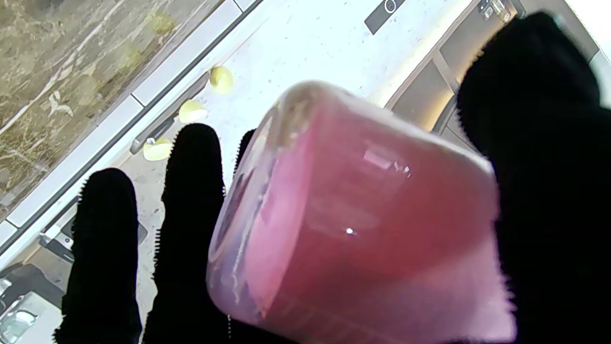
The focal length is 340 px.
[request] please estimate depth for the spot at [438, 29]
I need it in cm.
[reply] roughly 79.6 centimeters
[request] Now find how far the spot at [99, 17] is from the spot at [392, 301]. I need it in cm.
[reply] roughly 25.0 centimeters
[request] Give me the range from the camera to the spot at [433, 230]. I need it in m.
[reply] roughly 0.080 meters
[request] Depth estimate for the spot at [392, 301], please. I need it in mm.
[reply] roughly 80 millimeters
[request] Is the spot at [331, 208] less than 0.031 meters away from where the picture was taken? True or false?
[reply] false
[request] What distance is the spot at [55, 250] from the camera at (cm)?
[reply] roughly 45.8 centimeters
